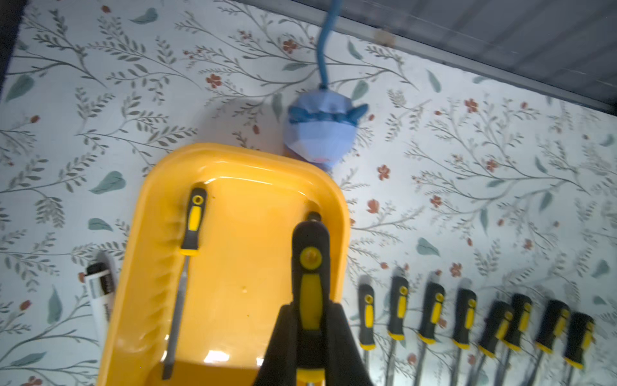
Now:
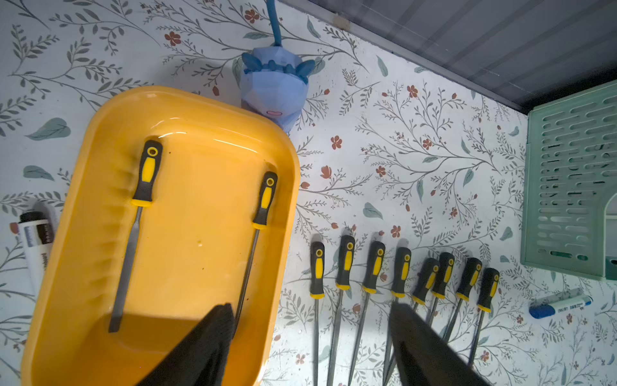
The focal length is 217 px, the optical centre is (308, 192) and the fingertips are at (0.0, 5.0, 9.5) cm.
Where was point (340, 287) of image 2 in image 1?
[393, 336]
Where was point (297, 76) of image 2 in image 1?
[348, 122]
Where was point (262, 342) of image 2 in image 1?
out of view
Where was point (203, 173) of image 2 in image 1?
[245, 217]
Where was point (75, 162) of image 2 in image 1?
[131, 218]
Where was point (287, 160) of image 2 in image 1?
[332, 201]
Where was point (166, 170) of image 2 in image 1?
[210, 215]
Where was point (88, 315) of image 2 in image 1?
[145, 364]
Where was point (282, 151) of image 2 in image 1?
[326, 191]
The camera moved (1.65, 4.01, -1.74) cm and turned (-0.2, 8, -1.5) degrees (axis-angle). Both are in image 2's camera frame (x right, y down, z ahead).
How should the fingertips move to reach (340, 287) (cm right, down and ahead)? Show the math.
Match in image 1: (393, 336)
Lens distortion: small
Corrected for the turn = (393, 336) rotated by (0.2, -8, 1.5) degrees = (356, 331)
Shift in y = 331 - 287 = 44 px
Pixels from centre = 331 - 192 = 139 px
Depth = (focal length * move down - pixels from centre * move ahead) / shift = (217 * 4.01 - 139 * (-1.74)) / 44 = (870.17 - (-241.86)) / 44 = 1112.03 / 44 = 25.3 cm
Right of the camera ~ 3.8 cm
Down from the camera ~ 10.3 cm
Offset = (right, down, depth) - fingertips = (3.8, 10.3, 25.3) - (0.0, 5.0, 9.5) = (3.8, 5.3, 15.8) cm
Would the fingertips close on that exact spot? no
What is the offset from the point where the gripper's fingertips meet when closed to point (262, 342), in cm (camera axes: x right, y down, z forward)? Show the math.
Match in image 1: out of view, so can't triangulate
Depth by eye ~ 19.7 cm
Right of the camera ~ -4.2 cm
Down from the camera ~ 12.7 cm
Offset = (right, down, depth) - fingertips = (-4.2, 12.7, 19.7) - (0.0, 5.0, 9.5) = (-4.2, 7.7, 10.2) cm
Would the fingertips close on that exact spot? no
